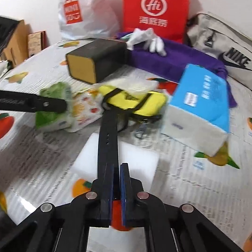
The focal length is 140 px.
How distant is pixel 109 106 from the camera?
0.697 feet

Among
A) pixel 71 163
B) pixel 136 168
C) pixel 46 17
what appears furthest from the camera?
pixel 46 17

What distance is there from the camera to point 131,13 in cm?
40.4

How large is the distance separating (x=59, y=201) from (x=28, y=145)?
102mm

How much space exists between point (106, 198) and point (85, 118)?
152 mm

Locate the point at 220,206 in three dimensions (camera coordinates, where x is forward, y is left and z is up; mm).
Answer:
(134, -125, -101)

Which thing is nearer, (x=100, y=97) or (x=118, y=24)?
(x=100, y=97)

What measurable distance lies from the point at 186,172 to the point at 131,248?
114mm

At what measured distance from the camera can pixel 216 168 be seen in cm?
16.9

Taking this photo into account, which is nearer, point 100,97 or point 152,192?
point 152,192

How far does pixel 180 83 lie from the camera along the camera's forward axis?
201 mm

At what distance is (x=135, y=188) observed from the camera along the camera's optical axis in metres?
0.09

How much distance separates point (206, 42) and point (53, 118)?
0.48 m

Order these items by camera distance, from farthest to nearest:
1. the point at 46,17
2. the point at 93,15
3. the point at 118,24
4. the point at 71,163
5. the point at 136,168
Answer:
the point at 46,17, the point at 118,24, the point at 93,15, the point at 71,163, the point at 136,168

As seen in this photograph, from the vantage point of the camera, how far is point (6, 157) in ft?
0.53

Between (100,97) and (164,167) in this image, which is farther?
(100,97)

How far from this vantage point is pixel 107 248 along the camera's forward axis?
0.349 ft

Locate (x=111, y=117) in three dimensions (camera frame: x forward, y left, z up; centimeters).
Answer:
(18.1, 1.8, 1.0)

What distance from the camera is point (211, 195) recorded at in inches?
5.71

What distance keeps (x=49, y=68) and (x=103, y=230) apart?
0.39 m

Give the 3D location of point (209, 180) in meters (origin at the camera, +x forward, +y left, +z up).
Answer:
(0.159, -0.113, -0.070)

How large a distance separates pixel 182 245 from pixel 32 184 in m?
0.18

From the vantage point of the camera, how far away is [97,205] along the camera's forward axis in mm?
71
